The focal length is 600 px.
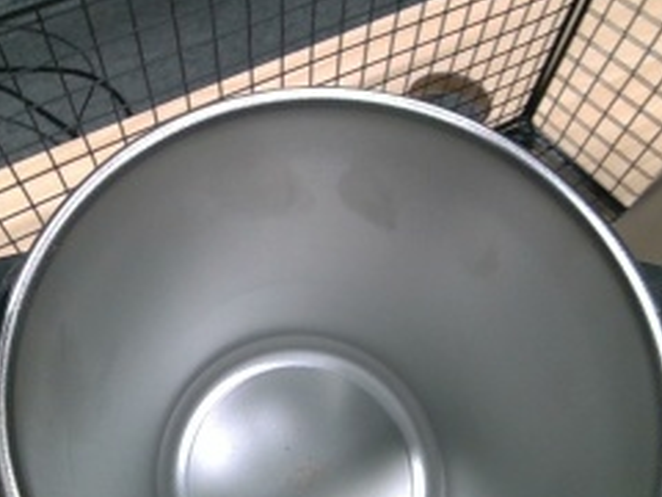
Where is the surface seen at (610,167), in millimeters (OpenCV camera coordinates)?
(154, -45, 350)

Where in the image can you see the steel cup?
(340, 363)

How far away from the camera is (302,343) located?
0.120 m

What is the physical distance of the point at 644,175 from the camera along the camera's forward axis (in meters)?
0.347

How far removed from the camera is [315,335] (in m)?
0.119

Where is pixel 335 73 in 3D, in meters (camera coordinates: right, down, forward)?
(0.002, -0.110, 0.378)

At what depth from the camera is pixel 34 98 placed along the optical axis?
1.154 metres

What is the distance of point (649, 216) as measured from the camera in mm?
171

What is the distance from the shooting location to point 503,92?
38.5 centimetres

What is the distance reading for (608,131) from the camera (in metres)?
0.363

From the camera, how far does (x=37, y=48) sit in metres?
1.282
